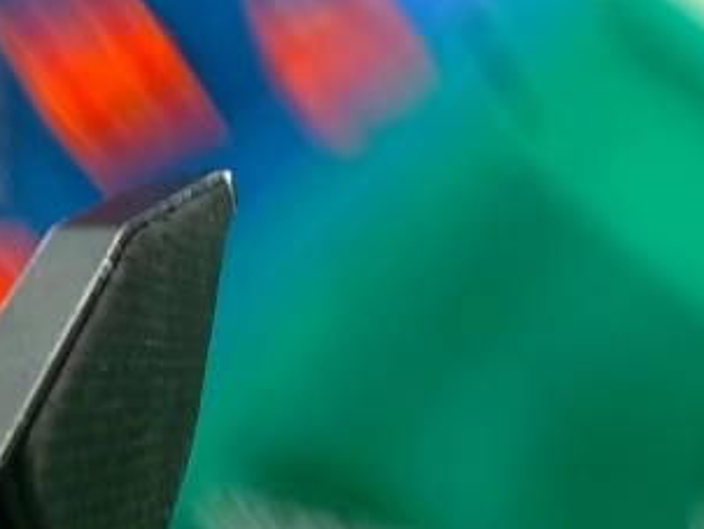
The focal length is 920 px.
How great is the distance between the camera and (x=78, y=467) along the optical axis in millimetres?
68

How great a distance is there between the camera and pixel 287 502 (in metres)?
0.192

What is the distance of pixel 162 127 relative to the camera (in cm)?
20.1

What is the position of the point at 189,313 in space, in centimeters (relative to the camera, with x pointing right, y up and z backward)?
(-1.6, -0.5, -9.2)

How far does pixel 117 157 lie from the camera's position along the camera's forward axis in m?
0.200

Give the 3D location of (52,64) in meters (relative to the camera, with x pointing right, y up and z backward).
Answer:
(-0.066, 0.045, -0.204)

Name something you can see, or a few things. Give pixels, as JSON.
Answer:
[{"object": "green bin", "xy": [611, 378]}]

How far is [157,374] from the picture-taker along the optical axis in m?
0.082

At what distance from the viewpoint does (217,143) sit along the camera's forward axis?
200 millimetres

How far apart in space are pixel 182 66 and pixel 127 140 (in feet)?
0.068

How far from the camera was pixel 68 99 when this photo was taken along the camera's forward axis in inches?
7.97

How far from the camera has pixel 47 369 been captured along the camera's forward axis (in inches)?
2.58
